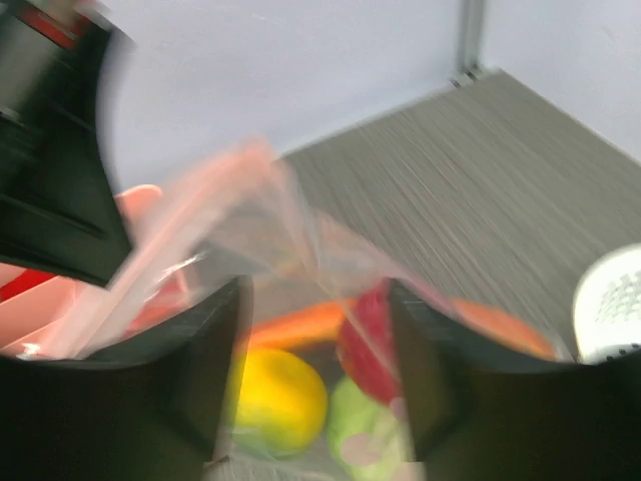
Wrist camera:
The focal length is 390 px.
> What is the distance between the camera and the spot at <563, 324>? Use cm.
34.2 cm.
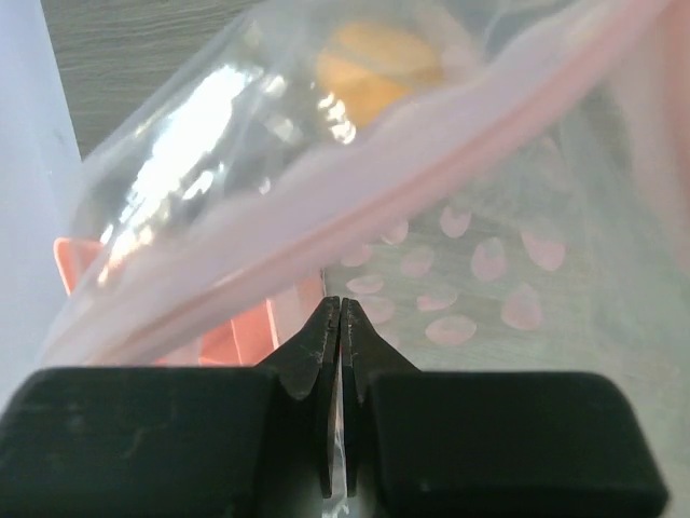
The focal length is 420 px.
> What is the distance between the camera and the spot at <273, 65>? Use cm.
30.0 cm.
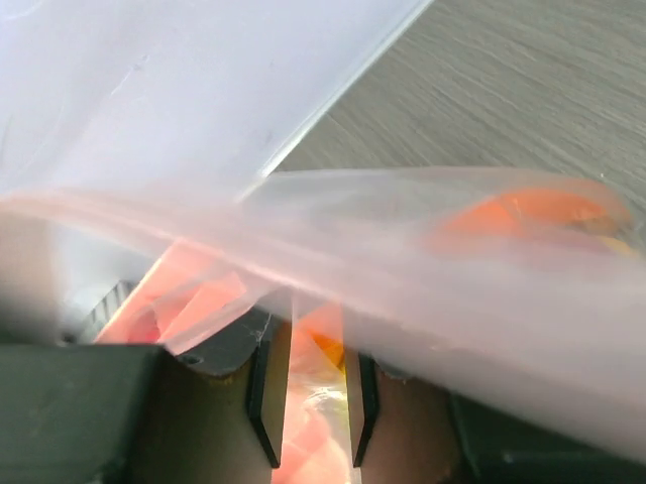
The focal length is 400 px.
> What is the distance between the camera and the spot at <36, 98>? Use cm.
39.7 cm.
